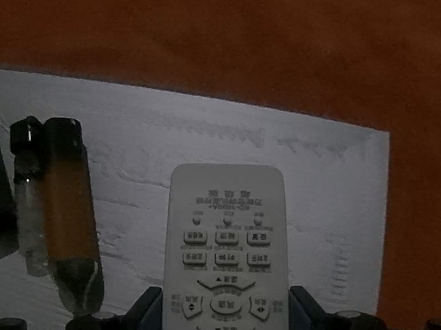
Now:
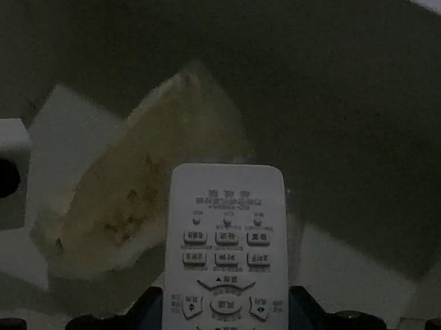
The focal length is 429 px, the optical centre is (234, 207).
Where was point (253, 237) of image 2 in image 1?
moved
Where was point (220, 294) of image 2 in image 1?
moved
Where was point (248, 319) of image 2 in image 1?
moved
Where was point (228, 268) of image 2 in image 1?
moved
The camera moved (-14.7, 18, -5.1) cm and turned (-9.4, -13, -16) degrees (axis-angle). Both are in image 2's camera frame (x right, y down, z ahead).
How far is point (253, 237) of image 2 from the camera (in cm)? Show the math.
In image 1: it moved, so can't triangulate
Estimated depth: about 15.6 cm
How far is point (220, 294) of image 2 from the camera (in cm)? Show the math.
In image 1: it moved, so can't triangulate
Estimated depth: about 14.9 cm
